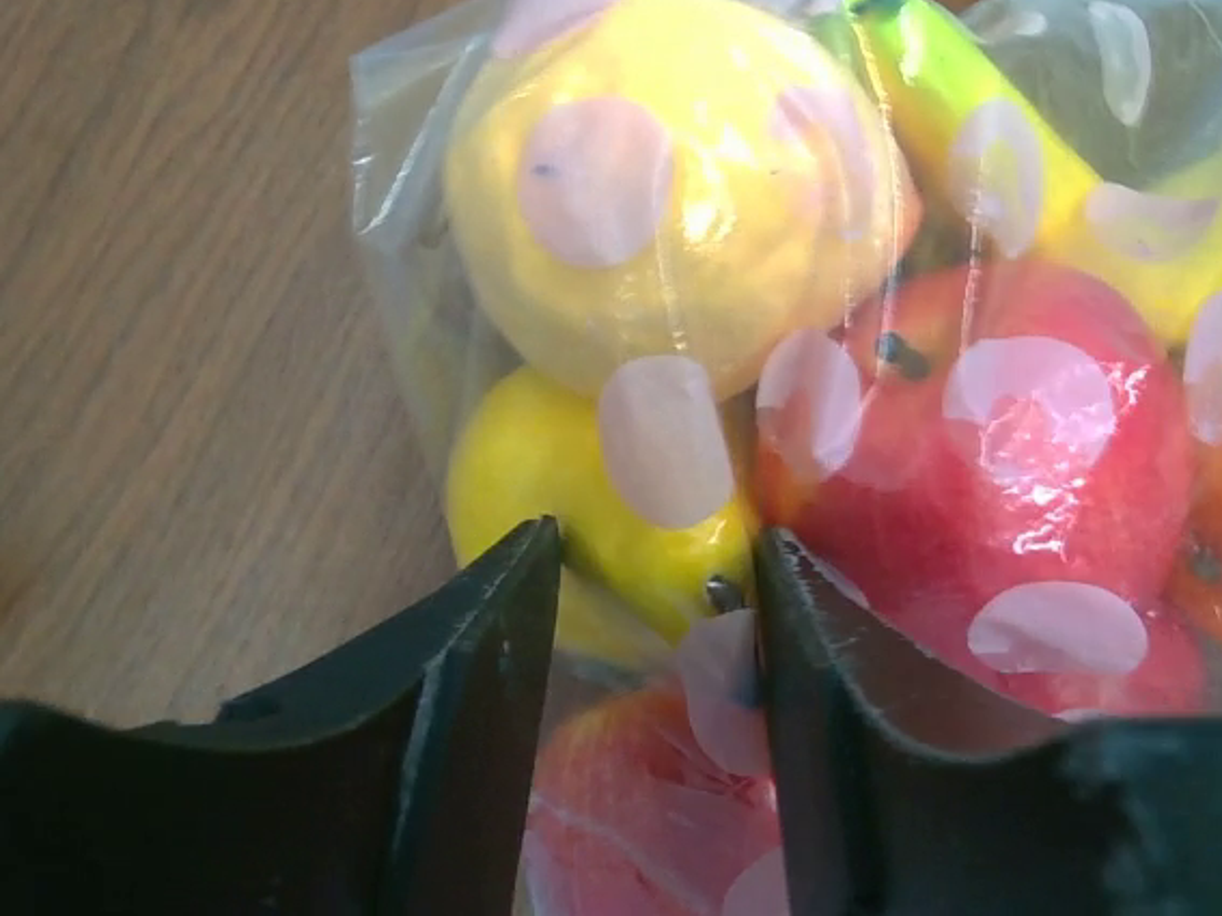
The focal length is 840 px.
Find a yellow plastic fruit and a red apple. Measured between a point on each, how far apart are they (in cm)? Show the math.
Yellow plastic fruit: at (677, 182), depth: about 13.1 cm
Red apple: at (979, 451), depth: about 13.5 cm
Difference in the image plane: about 6.4 cm
Depth difference = 13.5 - 13.1 = 0.4 cm
Total distance = sqrt(difference in the image plane^2 + depth difference^2) = sqrt(6.4^2 + 0.4^2) = 6.4 cm
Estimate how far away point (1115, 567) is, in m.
0.14
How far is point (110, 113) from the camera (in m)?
0.21
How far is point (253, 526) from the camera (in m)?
0.20
